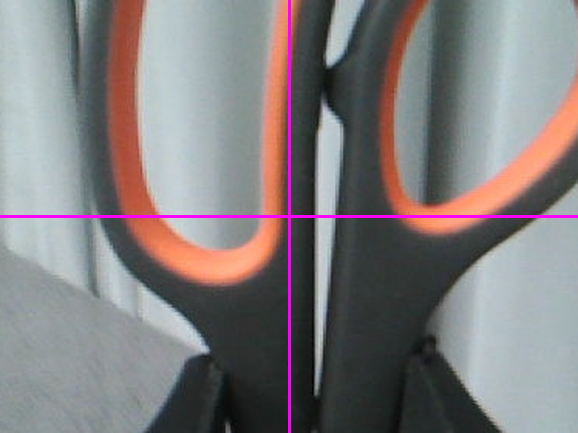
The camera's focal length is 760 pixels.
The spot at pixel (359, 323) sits 10.5 cm from the camera.
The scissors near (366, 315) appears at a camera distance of 10.5 cm.
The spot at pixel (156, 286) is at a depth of 10.4 cm.
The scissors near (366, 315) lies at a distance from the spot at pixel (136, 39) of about 4.9 cm.
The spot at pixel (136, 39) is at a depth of 10.2 cm.
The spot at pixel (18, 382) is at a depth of 57.4 cm.
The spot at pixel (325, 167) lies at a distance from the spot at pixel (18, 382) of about 31.0 cm.
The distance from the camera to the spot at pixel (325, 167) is 41.4 cm.
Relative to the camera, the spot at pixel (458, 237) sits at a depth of 10.2 cm.
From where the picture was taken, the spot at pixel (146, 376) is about 58.3 cm away.
